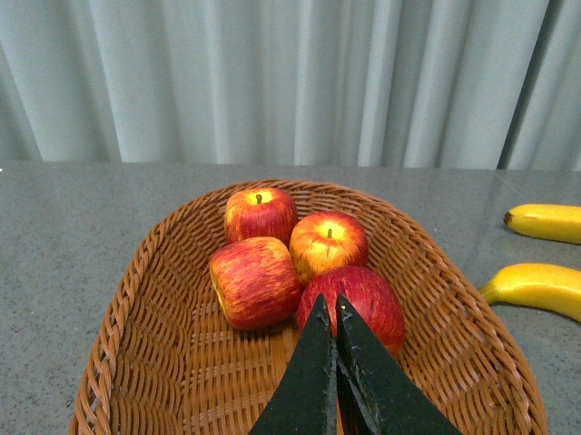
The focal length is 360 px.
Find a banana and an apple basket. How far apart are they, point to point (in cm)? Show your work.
Banana: pixel (541, 285), depth ≈ 30.9 cm
Apple basket: pixel (170, 371), depth ≈ 23.9 cm
Difference in the image plane ≈ 30.0 cm
Depth difference = 30.9 − 23.9 = 7.0 cm
Total distance = √(difference in the image plane² + depth difference²) = √(30.0² + 7.0²) = 30.8 cm
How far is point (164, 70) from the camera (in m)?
0.58
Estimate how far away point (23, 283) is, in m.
0.35
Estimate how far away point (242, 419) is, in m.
0.22
